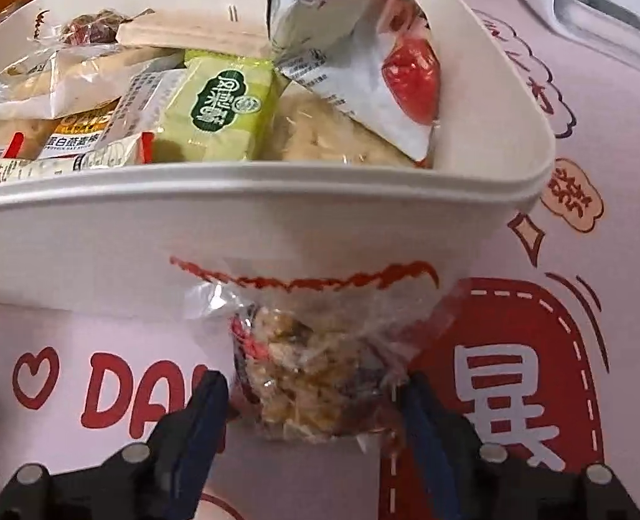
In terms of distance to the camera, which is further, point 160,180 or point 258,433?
point 258,433

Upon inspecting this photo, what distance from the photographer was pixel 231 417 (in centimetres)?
12.2

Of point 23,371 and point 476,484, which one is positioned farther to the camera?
point 23,371

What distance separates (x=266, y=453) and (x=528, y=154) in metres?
0.12

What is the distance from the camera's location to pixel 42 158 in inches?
6.58

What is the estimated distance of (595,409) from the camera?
0.385 feet

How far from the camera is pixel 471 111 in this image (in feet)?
0.36

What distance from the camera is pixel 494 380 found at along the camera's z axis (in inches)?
5.01

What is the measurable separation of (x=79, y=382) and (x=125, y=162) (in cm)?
9.0

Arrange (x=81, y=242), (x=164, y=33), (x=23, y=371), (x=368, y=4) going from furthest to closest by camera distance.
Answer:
(x=164, y=33) > (x=23, y=371) > (x=368, y=4) > (x=81, y=242)

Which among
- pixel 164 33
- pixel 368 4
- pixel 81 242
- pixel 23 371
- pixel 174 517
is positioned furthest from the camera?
pixel 164 33

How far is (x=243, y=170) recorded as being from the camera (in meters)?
0.06

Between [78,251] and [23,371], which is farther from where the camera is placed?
[23,371]

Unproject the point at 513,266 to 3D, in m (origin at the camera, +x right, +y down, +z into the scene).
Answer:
(0.086, 0.002, 0.153)

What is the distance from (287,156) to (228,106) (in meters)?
0.03

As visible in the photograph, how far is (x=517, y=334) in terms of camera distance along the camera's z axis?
0.14 meters

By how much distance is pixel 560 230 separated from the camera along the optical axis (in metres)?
0.16

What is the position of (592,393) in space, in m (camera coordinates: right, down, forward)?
(0.114, 0.053, 0.121)

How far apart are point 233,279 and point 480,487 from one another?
7.3 centimetres

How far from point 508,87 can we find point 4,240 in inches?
5.81

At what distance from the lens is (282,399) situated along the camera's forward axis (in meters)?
0.10

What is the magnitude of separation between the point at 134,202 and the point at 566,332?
0.16 m

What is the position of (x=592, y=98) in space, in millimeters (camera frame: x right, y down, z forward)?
(228, -139, 238)
